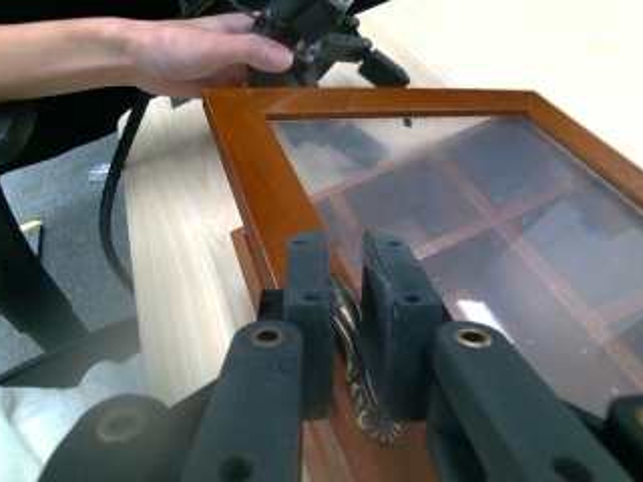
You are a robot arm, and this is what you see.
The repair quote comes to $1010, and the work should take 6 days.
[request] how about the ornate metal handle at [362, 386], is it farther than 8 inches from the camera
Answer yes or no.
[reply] no
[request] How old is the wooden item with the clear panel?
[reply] The photo doesn't show how old it is, so I can't tell.
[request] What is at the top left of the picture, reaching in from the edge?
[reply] It is a person's bare forearm and hand.
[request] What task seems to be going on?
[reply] Opening or closing a wooden box's lid
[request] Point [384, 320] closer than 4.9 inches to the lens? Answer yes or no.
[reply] yes
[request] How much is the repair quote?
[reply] The repair quote is $1010.
